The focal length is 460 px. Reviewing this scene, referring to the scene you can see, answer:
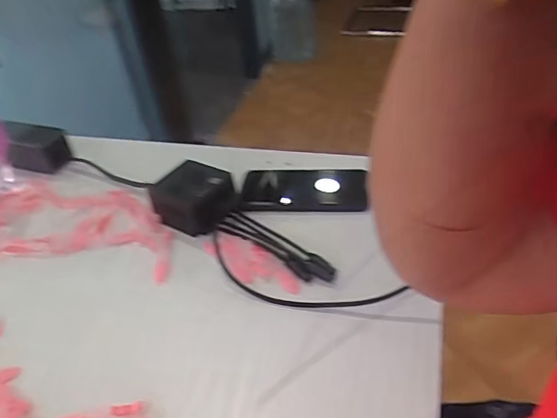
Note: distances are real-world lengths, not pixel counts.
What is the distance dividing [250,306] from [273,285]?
0.033 m

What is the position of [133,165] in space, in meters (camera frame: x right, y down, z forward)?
(-0.224, -0.067, 0.714)

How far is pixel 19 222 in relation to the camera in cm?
59.6

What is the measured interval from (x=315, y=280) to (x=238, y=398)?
13.9 cm

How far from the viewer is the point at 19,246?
54.2cm

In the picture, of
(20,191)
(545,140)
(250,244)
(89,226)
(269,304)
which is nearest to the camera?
(545,140)

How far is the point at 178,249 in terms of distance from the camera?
1.689ft

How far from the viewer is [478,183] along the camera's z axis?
0.211m

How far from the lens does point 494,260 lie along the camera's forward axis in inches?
9.26

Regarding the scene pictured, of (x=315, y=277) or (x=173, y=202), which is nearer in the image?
(x=315, y=277)

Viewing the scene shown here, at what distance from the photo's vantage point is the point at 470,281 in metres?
0.246

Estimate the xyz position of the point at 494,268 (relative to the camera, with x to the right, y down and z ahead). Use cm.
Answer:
(11.1, 3.1, 23.8)

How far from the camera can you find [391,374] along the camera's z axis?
372mm

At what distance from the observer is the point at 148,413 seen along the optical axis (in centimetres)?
36.8

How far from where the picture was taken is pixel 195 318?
0.438 m

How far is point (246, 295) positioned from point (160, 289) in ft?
0.307

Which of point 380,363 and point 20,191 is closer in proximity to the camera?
point 380,363

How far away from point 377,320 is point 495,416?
18.4cm

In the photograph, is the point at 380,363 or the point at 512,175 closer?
the point at 512,175

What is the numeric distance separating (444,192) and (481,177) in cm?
1.7

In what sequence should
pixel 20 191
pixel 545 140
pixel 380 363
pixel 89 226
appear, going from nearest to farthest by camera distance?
pixel 545 140 < pixel 380 363 < pixel 89 226 < pixel 20 191

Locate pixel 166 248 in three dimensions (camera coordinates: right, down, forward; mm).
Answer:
(-125, 44, 518)

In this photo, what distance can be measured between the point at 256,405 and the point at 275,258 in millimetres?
155
